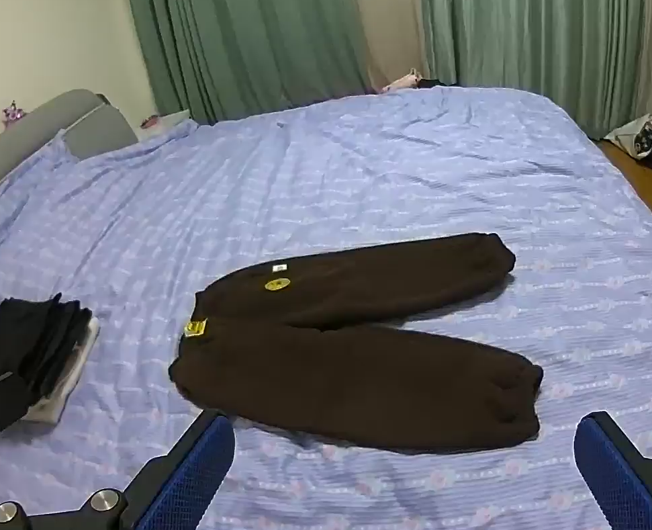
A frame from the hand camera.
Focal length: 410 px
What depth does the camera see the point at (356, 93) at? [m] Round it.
approximately 2.31 meters
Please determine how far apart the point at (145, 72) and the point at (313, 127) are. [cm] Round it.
approximately 181 centimeters
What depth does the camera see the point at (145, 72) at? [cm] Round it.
approximately 238 centimeters
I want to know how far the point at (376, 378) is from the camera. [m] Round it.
approximately 0.51 meters
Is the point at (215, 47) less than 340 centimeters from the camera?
yes
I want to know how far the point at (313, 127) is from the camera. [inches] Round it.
approximately 52 inches
